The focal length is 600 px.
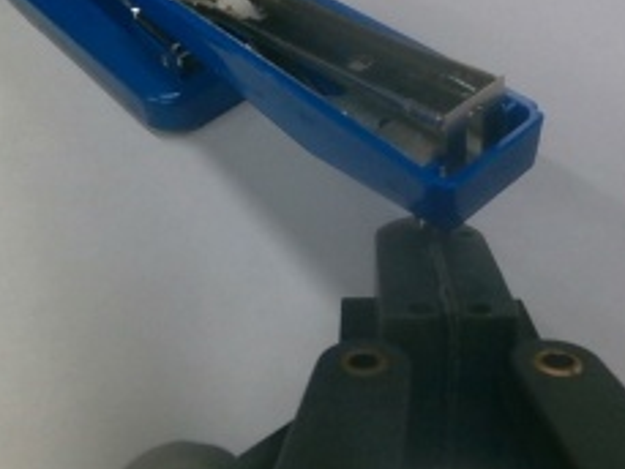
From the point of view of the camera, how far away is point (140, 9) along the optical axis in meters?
0.16

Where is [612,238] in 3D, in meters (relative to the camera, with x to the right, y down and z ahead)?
(0.069, 0.001, 0.129)

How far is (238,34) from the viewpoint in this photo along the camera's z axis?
0.13 meters

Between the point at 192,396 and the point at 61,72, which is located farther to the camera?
the point at 61,72

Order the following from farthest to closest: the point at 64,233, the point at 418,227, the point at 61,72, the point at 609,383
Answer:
1. the point at 61,72
2. the point at 64,233
3. the point at 418,227
4. the point at 609,383

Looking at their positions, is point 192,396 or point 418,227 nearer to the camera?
point 418,227

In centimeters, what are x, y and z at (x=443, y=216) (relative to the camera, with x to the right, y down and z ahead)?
(1.9, -0.3, 8.6)

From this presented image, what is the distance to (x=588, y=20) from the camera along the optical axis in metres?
0.17

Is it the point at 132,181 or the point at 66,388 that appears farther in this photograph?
the point at 132,181

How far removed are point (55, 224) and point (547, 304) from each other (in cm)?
11.4

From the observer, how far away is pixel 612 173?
139 millimetres

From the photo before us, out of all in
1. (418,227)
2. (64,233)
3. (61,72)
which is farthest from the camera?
(61,72)

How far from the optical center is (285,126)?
12.7 centimetres

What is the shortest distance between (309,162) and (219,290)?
1.58 inches

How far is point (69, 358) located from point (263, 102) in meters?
0.07

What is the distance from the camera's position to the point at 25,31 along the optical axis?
188 millimetres

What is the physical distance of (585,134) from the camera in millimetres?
147

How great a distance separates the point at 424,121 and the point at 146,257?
0.08 meters

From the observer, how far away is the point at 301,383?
0.12m

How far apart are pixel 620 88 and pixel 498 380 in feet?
0.38

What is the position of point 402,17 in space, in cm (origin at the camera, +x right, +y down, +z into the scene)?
(2.8, -6.6, 17.9)

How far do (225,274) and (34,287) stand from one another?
0.04 metres

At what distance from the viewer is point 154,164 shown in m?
0.15
